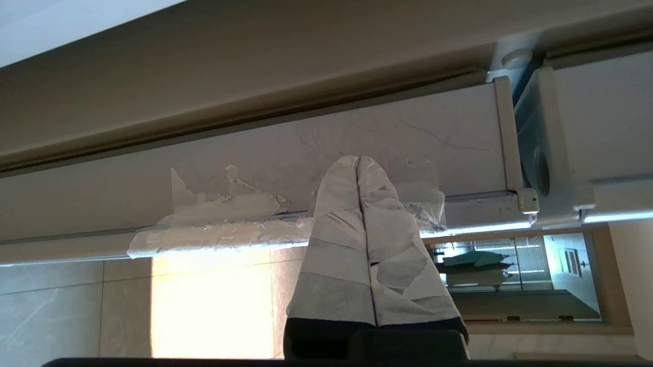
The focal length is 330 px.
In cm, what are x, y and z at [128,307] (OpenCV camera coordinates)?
(-72.3, 45.9, 125.7)

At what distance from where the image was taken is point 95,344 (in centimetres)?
112.5

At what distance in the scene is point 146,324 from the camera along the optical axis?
131.6cm

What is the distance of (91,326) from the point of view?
112.1cm

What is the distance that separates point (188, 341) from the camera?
1.480 metres

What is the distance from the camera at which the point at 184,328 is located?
1.468m

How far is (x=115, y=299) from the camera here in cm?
121.4

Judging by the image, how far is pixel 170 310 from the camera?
141.8 centimetres

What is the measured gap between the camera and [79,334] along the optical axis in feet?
3.544

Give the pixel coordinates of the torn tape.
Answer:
(224,224)
